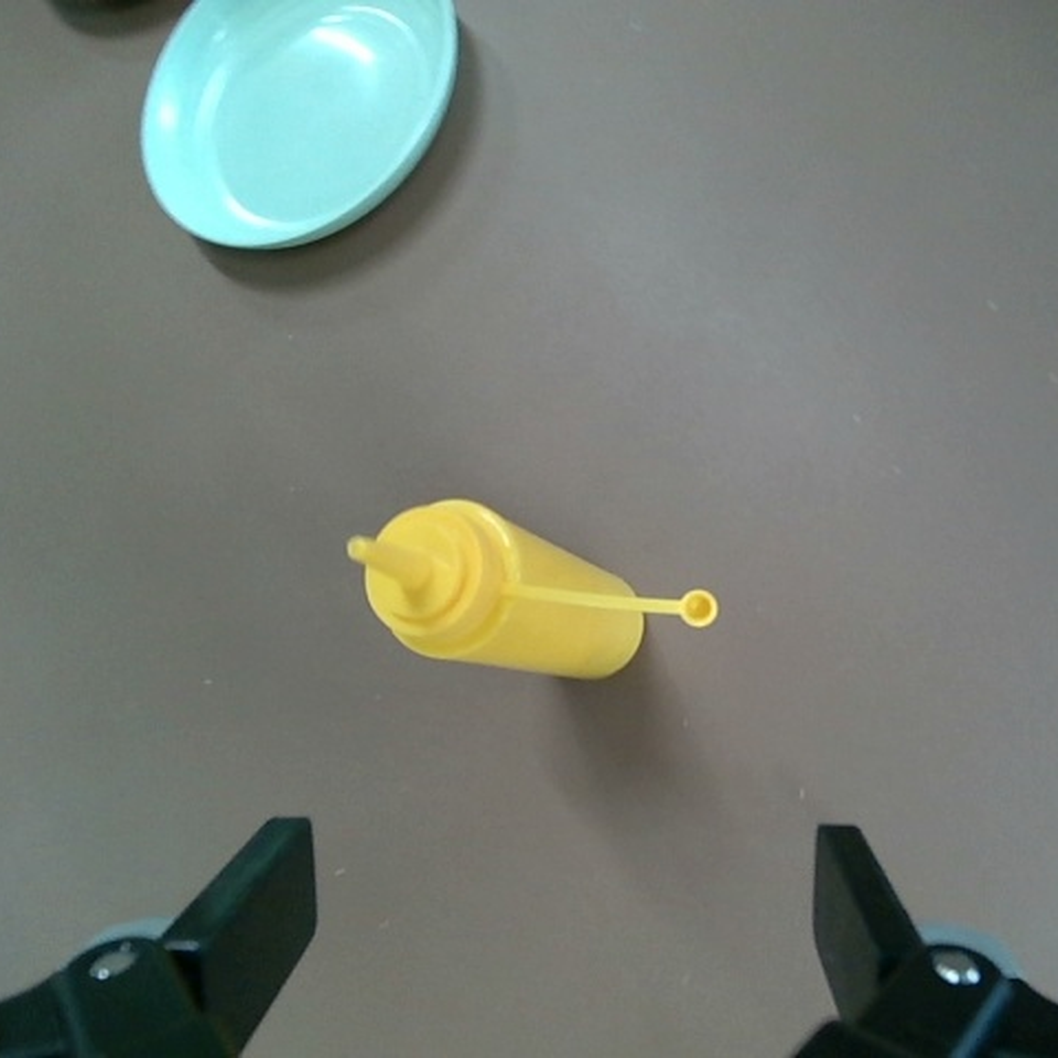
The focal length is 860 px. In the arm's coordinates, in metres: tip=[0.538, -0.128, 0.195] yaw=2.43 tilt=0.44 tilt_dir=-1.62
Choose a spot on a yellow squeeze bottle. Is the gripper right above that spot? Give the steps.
Yellow squeeze bottle: pixel (494, 596)
Where the gripper would land: (736, 781)
Gap right in the image ~ -0.044 m
Gap up in the image ~ 0.059 m
Image right, in the arm's axes = (cos(yaw), sin(yaw)) = (cos(2.43), sin(2.43)) = (-0.757, 0.653)
Image up, in the arm's axes = (-sin(yaw), cos(yaw)) = (-0.653, -0.757)
Move = gap right * image right + gap up * image up = -0.044 * (-0.757, 0.653) + 0.059 * (-0.653, -0.757) = (-0.005, -0.073) m
Goal = tip + move = (0.538, -0.128) + (-0.005, -0.073) = (0.533, -0.201) m
Distance to move = sqrt((-0.005)**2 + (-0.073)**2) = 0.073 m
Lined up (within 0.02 m)? 0.073 >= 0.02, so no
